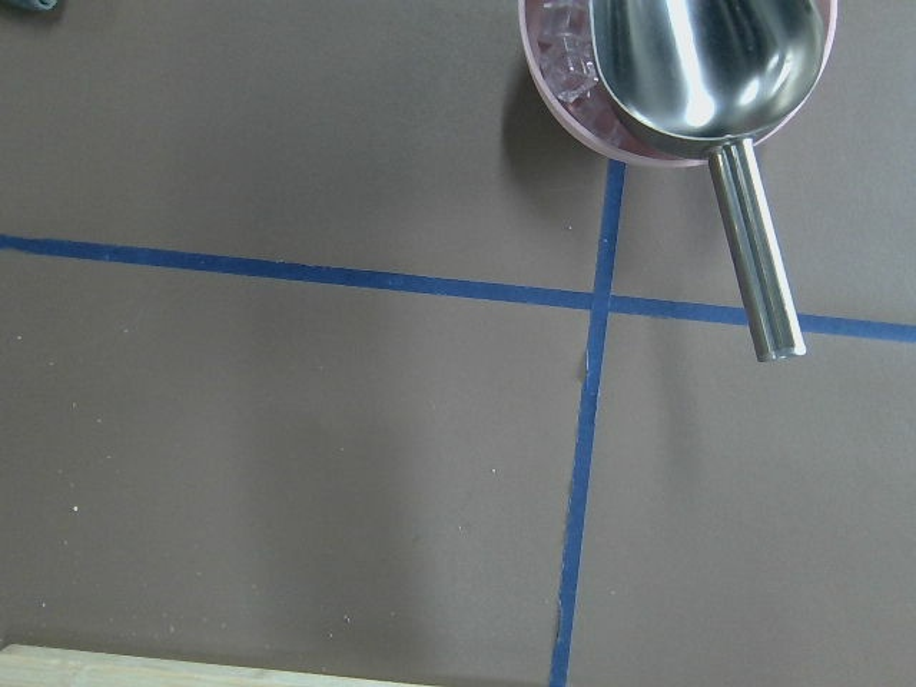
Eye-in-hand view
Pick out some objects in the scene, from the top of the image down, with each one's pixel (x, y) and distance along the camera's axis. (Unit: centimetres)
1. clear ice cube: [568, 67]; 33.7 cm
2. metal scoop: [697, 79]; 29.3 cm
3. pink bowl: [607, 136]; 31.5 cm

